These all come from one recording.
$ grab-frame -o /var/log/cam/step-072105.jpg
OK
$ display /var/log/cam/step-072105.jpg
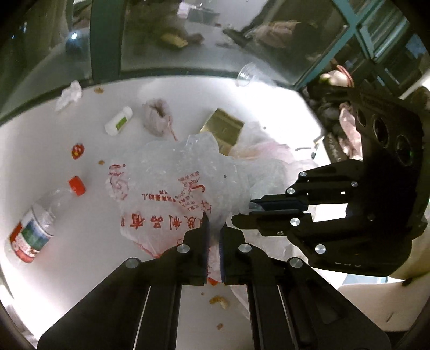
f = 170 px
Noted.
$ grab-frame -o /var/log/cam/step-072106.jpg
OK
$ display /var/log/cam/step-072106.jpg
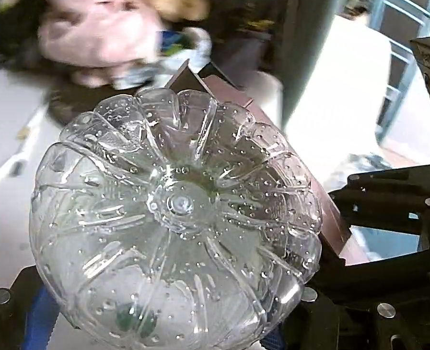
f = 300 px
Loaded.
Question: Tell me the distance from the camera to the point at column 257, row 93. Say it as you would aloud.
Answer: six hundred twenty-five millimetres

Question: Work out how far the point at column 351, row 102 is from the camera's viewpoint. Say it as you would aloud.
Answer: nine hundred forty-seven millimetres

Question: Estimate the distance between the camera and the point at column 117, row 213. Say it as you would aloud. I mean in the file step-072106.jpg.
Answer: eighty-two millimetres

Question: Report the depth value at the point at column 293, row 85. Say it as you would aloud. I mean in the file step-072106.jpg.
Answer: seven hundred seventy-two millimetres

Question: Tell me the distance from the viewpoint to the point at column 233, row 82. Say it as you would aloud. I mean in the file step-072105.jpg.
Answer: five hundred four millimetres

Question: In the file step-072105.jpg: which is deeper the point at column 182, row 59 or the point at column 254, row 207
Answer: the point at column 182, row 59

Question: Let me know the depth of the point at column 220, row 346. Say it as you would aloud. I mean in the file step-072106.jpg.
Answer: seventy-one millimetres

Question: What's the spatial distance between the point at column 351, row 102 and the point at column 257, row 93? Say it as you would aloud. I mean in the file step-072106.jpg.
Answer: five hundred fifteen millimetres

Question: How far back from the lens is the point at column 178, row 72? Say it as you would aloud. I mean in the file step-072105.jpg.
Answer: four hundred fourteen millimetres

